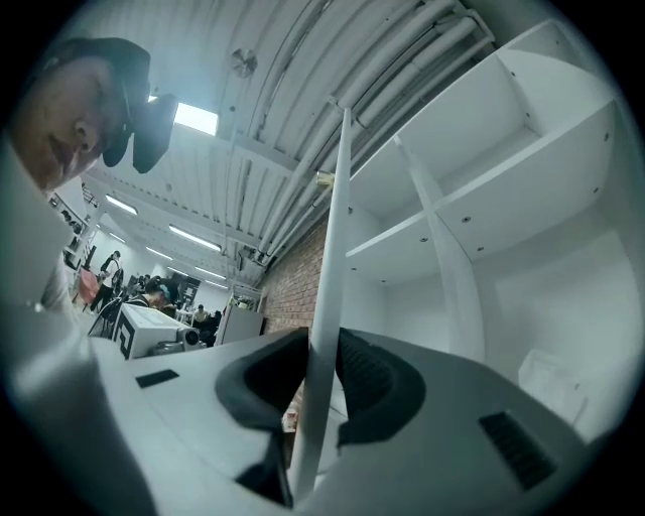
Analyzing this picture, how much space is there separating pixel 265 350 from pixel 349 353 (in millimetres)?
52

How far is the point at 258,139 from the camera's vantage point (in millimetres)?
1177

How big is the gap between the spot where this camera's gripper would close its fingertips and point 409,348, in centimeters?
6.6

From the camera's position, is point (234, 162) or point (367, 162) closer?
point (367, 162)

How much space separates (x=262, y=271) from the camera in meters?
3.496

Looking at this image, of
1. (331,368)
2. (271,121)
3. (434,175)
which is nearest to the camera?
(331,368)

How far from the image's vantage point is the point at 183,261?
12.253 ft

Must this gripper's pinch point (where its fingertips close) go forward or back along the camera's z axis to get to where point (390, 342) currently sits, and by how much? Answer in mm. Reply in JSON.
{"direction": "back", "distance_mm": 29}

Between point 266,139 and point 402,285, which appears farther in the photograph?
point 266,139

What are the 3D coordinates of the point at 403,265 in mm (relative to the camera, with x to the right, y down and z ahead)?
(190, 21, 333)

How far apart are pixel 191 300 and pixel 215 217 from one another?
11.758 ft

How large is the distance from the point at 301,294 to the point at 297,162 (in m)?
1.250

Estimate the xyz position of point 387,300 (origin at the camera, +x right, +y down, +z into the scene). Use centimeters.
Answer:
(20.3, 13.9, 44.7)

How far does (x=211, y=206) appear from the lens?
2101 mm

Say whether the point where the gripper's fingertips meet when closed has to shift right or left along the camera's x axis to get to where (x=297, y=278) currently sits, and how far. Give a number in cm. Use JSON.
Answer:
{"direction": "left", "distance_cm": 24.0}

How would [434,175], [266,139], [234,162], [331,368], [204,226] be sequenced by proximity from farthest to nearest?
[204,226]
[234,162]
[266,139]
[434,175]
[331,368]

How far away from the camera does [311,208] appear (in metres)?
1.411

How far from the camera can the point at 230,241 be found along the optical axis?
3.034 meters

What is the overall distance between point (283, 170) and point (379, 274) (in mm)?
1313

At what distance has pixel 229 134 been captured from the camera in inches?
40.59

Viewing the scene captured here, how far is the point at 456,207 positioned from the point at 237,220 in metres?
2.813

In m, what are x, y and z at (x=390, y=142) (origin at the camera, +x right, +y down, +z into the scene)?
(0.187, -0.317, 0.343)

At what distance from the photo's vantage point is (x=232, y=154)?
1131mm

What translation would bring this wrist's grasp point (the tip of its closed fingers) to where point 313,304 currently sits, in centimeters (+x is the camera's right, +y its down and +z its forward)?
(-5.4, 27.6, 90.6)

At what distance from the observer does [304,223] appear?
174.1 centimetres

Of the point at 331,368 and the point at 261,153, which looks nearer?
the point at 331,368

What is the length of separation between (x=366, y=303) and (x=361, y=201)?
373 mm
